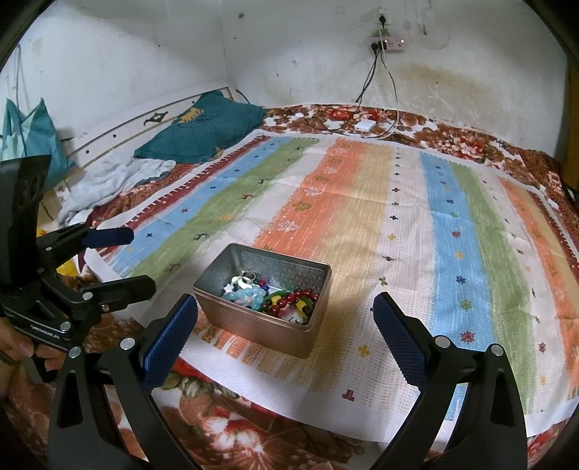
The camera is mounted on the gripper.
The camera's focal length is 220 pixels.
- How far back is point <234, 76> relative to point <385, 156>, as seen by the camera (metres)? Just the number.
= 0.490
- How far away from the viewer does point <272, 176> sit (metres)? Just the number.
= 0.588
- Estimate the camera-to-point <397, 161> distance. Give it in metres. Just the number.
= 0.619
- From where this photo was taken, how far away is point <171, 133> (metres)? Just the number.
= 0.790
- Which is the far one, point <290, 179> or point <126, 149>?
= point <126, 149>
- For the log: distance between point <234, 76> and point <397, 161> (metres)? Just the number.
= 1.185
